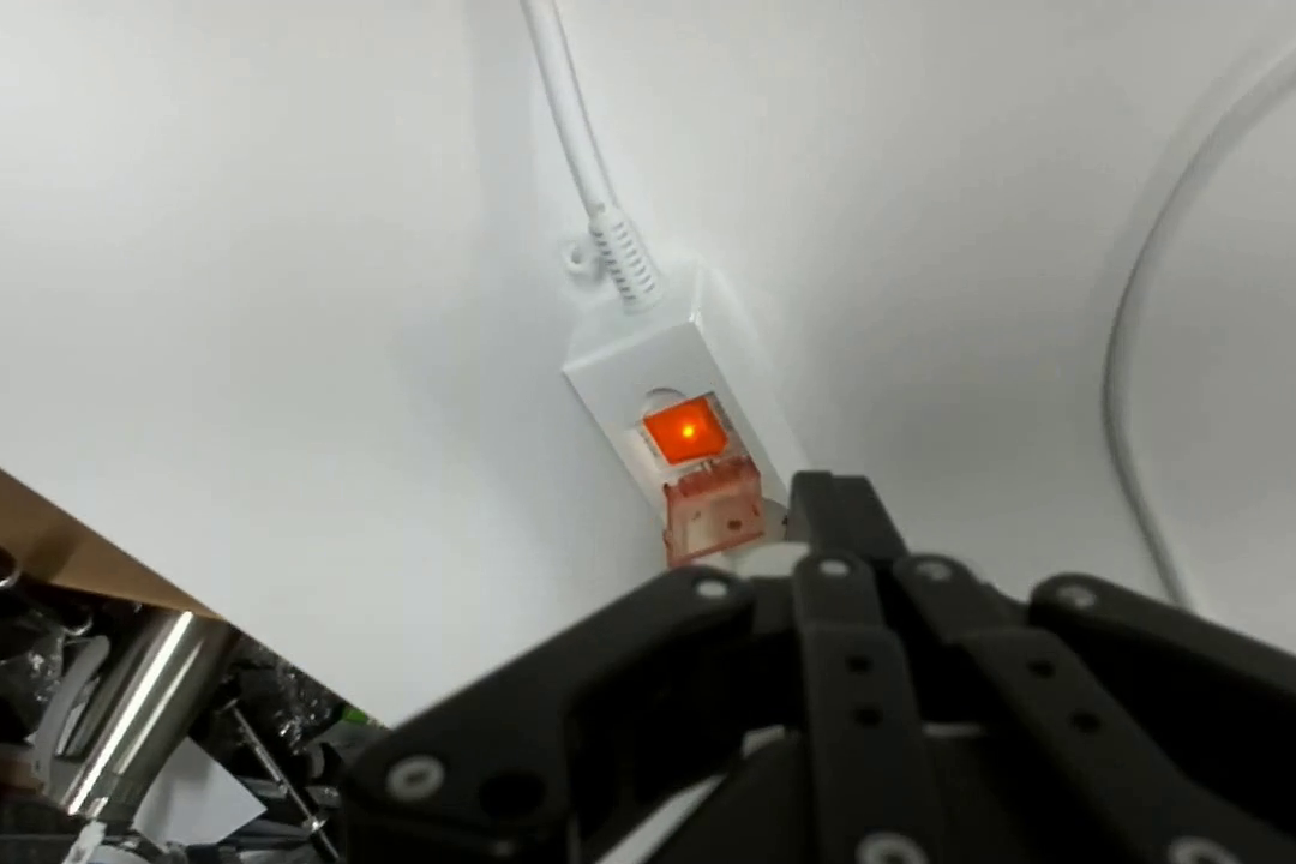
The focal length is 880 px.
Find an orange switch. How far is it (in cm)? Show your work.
Location: (685, 427)
Opposite edges: (657, 445), (719, 421)
Span in pixels = √((719 − 657)² + (445 − 421)²) = 66 px
True span ≈ 2.1 cm
Distance = focal length × true span ÷ span in pixels = 880 × 2.1 ÷ 66 = 28.0 cm
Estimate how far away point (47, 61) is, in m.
0.262
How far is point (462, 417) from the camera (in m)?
0.324
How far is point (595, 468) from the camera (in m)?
0.333
